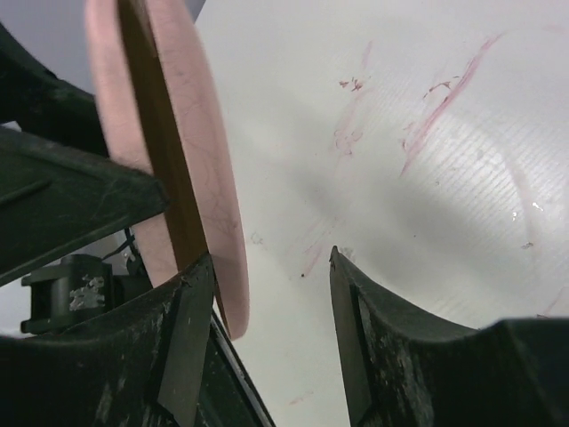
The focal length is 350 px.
So how far is the spot at pixel x=255, y=155 from the spot at pixel x=268, y=63 (millimeters)? Digits only.
104
From the camera, how far is the spot at pixel x=517, y=212 (millimeters)? Digits only.
221
the spot at pixel x=255, y=155 further from lens than the spot at pixel x=311, y=206
yes
